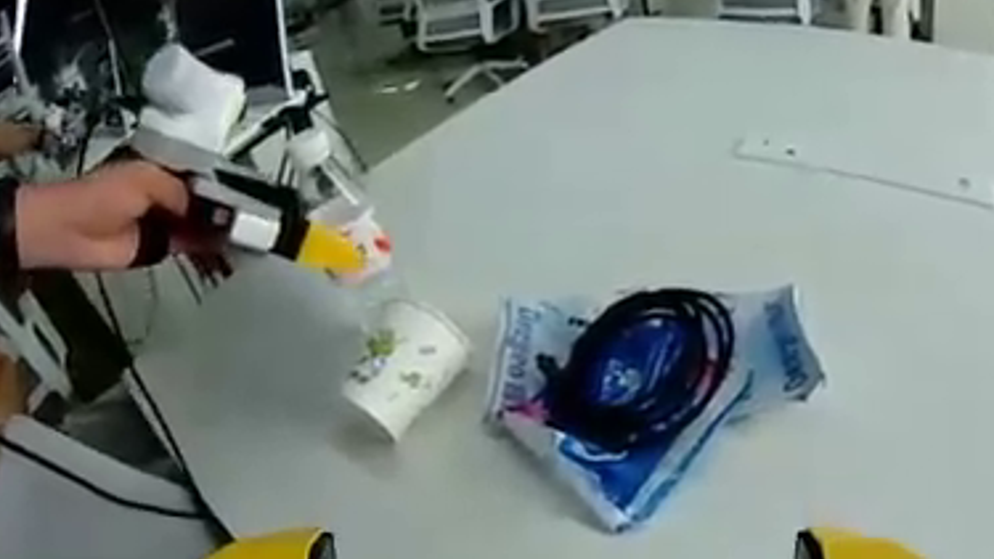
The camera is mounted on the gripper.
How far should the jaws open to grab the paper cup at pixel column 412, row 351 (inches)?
Roughly 2in.
